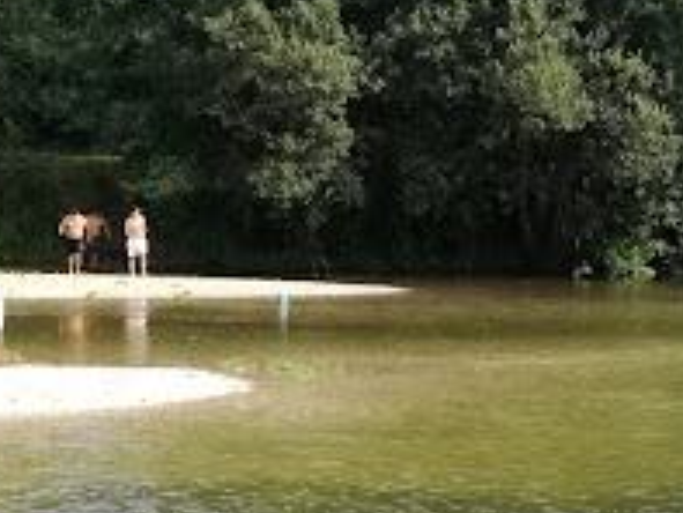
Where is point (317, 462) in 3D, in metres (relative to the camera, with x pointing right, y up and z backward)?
(-0.27, -2.22, -17.47)

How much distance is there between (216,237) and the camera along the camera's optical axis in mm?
58456

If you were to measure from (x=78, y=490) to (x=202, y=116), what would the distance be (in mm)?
38916

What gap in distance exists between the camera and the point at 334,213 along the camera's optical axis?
56575 millimetres

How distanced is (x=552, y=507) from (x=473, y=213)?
139 ft

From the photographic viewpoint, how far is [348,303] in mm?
41171

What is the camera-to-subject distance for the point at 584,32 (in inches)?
2039

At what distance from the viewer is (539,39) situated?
4896 cm

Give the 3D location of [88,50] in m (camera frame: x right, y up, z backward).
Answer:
(-8.96, 7.30, -57.13)

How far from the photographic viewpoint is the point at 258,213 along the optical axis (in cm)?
5570

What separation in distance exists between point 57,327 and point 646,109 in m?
23.3

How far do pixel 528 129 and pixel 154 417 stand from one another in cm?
3074

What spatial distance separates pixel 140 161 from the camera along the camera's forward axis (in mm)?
56188

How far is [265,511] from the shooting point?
49.0 ft

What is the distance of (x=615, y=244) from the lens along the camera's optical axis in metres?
52.7

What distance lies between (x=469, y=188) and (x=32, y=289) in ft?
57.2

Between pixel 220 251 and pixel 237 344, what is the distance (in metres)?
28.9

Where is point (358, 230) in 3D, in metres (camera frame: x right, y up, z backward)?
(0.57, 0.92, -58.32)

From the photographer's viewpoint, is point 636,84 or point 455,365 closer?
point 455,365
